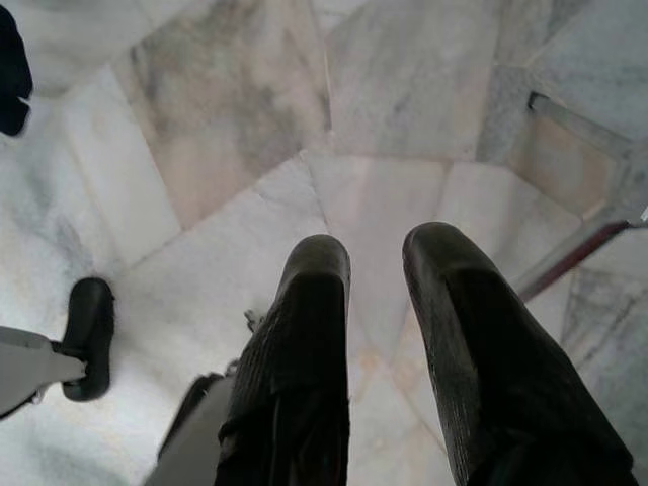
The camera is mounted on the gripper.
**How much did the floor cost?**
I can't tell the floor's cost from a photo.

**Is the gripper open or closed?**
The gripper is open.

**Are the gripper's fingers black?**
Yes, the gripper's fingers are black.

**Range to the marble floor at (232, 132)? Roughly is fine.**
67 cm

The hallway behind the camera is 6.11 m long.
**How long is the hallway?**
6.11 m

**is the spot at pixel (68, 413) further away than 140 cm from cam**
no

**what is distance of the spot at pixel (71, 156) to the camera
Roughly is fine.**
67 cm

